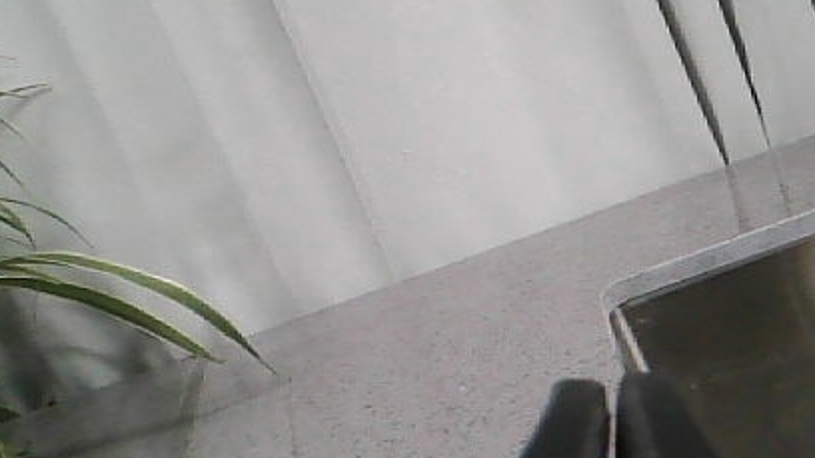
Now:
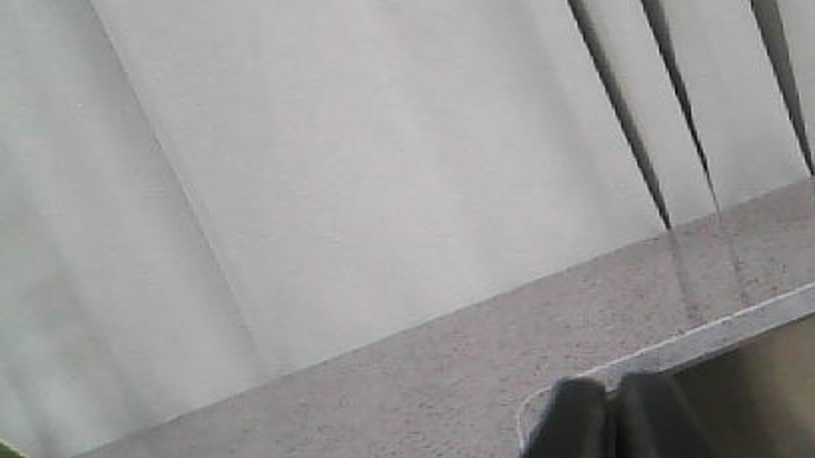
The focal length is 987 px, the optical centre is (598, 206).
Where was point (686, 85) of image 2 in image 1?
[744, 42]
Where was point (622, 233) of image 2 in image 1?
[687, 166]
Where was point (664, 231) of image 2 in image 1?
[722, 165]
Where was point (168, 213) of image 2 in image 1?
[316, 142]
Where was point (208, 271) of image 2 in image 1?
[346, 191]
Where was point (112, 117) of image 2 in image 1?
[274, 63]
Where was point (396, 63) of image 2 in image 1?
[501, 21]
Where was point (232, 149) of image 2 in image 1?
[368, 90]
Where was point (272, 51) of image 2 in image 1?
[401, 10]
